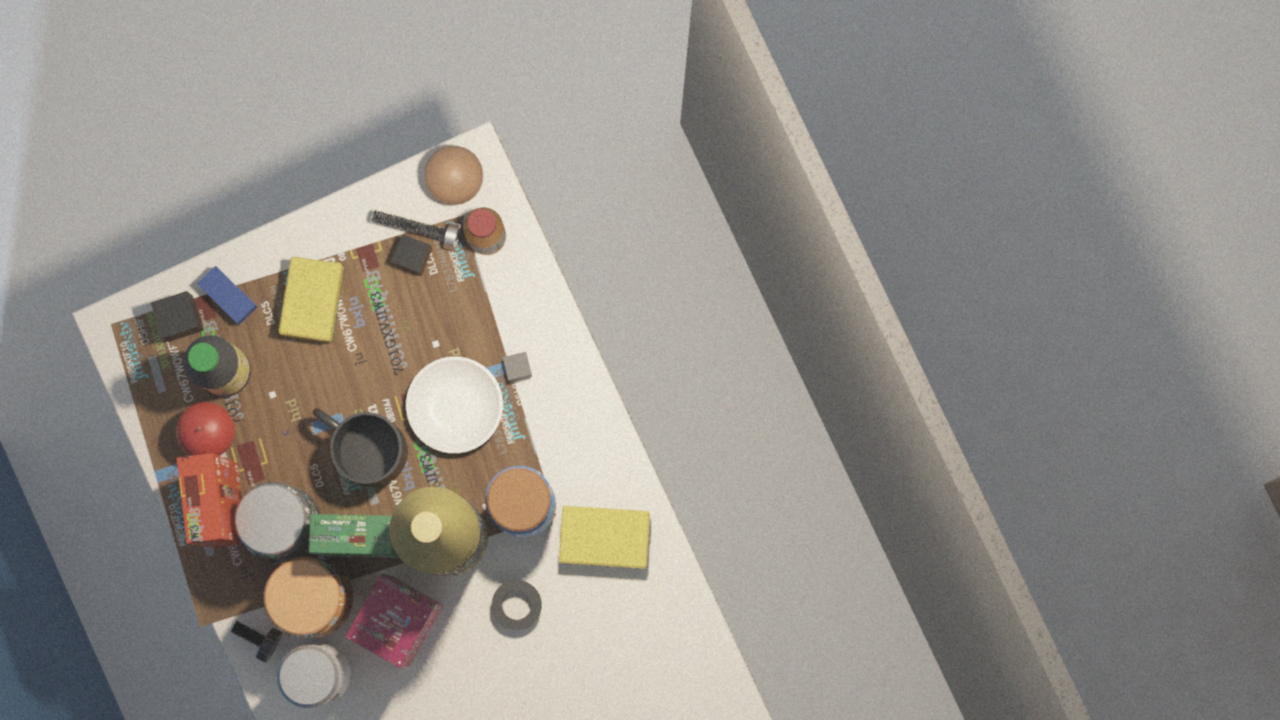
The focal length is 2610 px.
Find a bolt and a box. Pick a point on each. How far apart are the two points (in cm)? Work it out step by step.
Bolt: at (420, 228), depth ≈ 291.0 cm
Box: at (209, 499), depth ≈ 272.1 cm
Offset across the image ≈ 35.6 cm
Depth offset = 291.0 - 272.1 = 18.9 cm
Distance = √(offset across the image² + depth offset²) = √(35.6² + 18.9²) = 40.3 cm
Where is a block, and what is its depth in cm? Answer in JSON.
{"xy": [177, 316], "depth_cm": 287.8}
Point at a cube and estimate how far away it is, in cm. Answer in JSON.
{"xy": [517, 366], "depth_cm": 288.9}
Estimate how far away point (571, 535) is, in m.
2.864
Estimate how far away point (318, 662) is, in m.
2.762
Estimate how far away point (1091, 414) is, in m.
3.548
